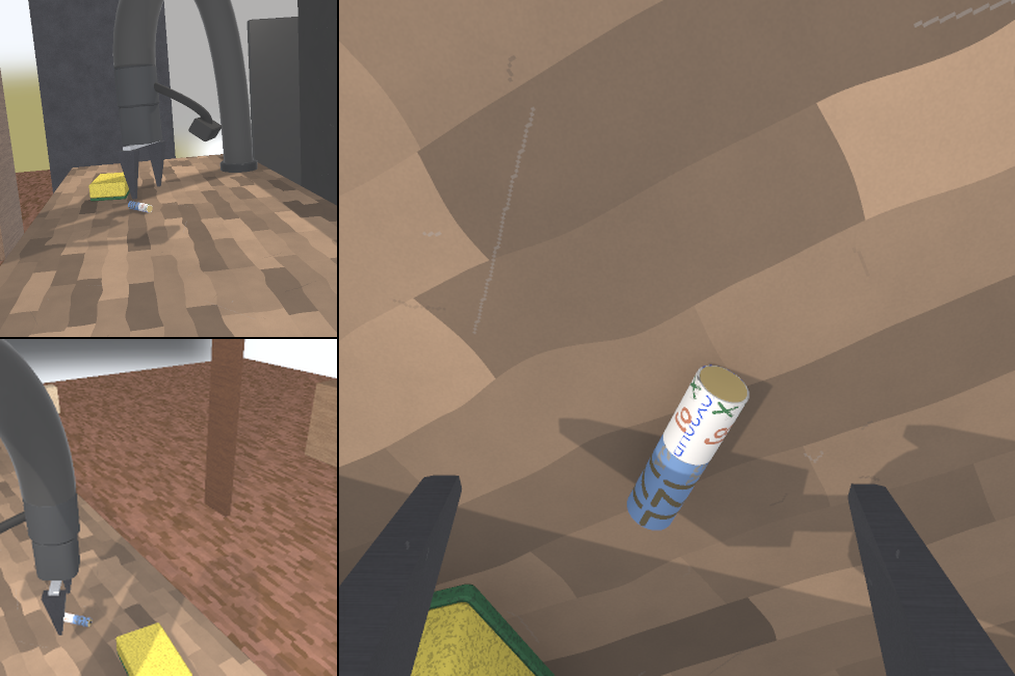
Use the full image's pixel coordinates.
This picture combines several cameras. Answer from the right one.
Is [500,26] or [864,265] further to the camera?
[864,265]

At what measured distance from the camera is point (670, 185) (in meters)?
0.13

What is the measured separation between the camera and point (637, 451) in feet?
0.58

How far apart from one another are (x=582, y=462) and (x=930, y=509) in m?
0.11

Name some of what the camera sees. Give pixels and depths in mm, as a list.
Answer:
- battery (688, 445): 156 mm

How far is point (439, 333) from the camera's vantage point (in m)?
0.15

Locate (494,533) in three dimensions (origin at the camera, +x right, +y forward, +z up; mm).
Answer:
(-57, 195, -61)

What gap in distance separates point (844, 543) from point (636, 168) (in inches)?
5.44

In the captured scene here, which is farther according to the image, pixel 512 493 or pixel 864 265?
pixel 512 493

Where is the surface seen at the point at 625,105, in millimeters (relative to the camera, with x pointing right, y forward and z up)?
(-10, 123, 46)

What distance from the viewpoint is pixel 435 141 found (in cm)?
12.7

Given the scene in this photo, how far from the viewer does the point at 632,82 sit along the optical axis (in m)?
0.12

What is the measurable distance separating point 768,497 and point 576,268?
9.3 cm

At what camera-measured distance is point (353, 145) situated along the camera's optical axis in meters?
0.13

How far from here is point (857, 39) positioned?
11.7cm

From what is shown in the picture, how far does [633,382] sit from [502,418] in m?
0.04

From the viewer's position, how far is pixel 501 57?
118 millimetres
